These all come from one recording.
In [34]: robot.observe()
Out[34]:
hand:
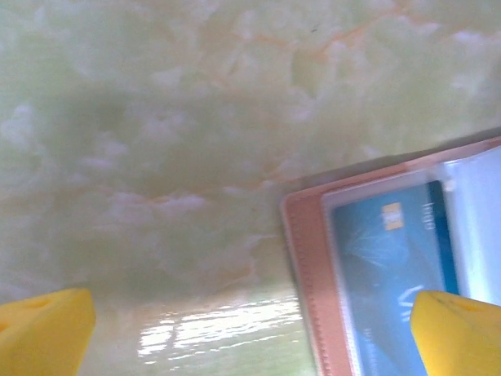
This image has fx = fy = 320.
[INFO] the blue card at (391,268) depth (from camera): 6 in.
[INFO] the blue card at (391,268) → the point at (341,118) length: 3 in.
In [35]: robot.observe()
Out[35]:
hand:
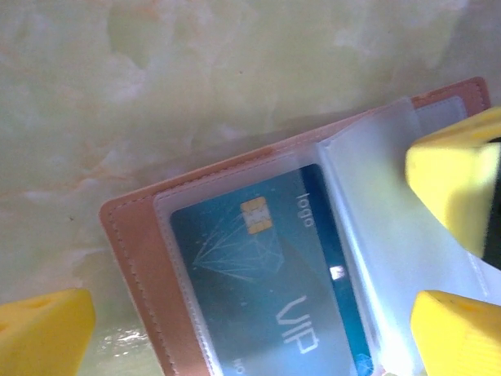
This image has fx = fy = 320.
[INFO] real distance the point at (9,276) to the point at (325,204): 4 in.
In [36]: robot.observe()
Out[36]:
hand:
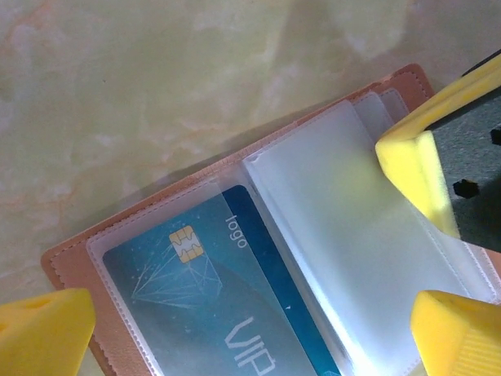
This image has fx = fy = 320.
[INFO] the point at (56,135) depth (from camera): 4 in.
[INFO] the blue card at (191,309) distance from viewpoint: 4 in.
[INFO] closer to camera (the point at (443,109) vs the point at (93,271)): The point at (443,109).
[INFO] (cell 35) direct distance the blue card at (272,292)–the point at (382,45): 4 in.
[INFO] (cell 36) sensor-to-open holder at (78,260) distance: 4 in.
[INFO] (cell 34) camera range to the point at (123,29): 5 in.
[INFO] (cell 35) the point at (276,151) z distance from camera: 4 in.
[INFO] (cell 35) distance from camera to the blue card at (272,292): 4 in.
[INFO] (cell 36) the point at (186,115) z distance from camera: 5 in.
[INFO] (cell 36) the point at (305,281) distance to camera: 5 in.
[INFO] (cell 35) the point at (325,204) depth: 5 in.
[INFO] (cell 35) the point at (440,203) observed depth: 4 in.
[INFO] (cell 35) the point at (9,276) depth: 4 in.
